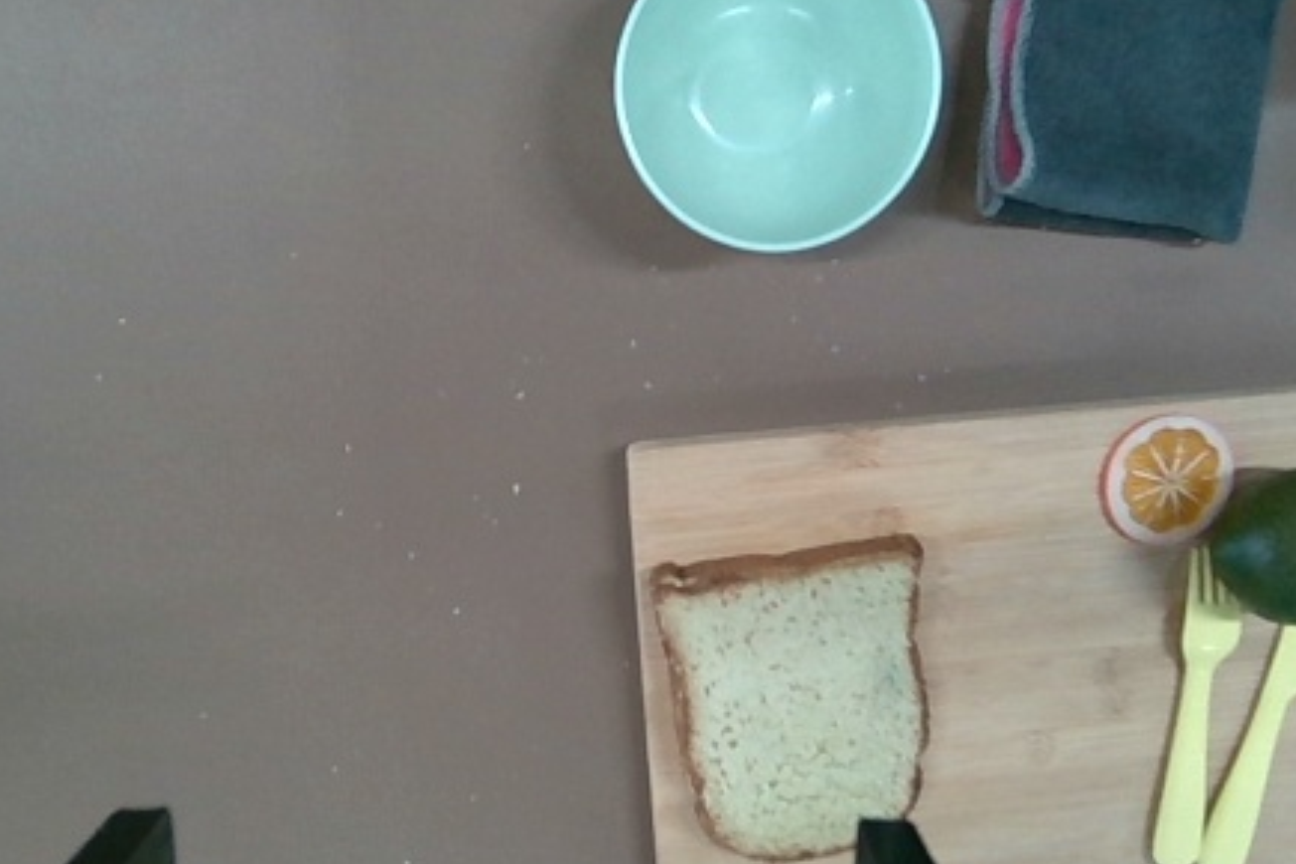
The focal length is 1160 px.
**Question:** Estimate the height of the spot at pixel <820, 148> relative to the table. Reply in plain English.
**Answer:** It's 2.0 cm up.

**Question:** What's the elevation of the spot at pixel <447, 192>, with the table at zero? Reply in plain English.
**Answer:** Its height is 0.0 cm.

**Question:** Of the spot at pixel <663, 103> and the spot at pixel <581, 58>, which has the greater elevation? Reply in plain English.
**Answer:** It's the spot at pixel <663, 103>.

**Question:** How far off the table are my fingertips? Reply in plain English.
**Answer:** I'd estimate 33.8 cm.

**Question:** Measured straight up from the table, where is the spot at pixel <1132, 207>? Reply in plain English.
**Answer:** Its height is 3.0 cm.

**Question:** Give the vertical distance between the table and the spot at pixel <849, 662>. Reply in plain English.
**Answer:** Its height is 3.0 cm.

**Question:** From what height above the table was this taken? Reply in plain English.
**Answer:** It's 48.5 cm up.

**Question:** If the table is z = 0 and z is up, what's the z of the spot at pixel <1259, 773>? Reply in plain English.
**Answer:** Its height is 1.8 cm.

